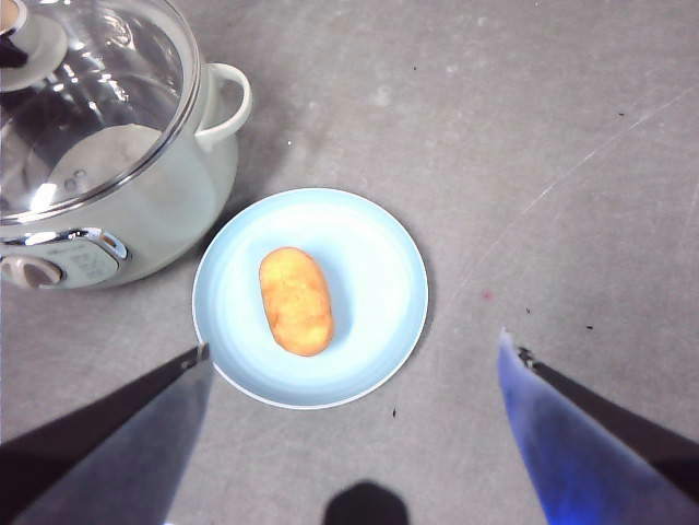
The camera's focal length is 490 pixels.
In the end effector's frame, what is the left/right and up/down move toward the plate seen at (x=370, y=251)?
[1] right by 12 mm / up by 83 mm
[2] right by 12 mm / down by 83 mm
[2] right by 12 mm / down by 83 mm
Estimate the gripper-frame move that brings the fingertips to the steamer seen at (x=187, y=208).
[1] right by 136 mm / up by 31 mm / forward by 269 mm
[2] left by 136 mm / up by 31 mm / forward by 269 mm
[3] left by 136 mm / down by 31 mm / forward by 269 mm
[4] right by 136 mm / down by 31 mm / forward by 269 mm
[3] left by 136 mm / down by 31 mm / forward by 269 mm
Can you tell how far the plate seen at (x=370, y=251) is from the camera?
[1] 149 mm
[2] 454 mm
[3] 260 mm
[2] 454 mm
